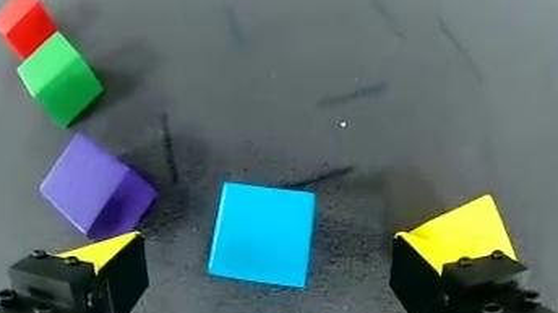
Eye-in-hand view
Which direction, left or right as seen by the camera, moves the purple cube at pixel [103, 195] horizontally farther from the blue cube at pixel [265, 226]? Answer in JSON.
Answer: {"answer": "left"}
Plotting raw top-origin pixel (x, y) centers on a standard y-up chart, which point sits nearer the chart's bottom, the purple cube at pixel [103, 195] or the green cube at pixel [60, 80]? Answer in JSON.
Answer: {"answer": "the green cube"}
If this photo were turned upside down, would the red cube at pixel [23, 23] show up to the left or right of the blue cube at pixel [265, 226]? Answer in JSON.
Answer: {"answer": "right"}
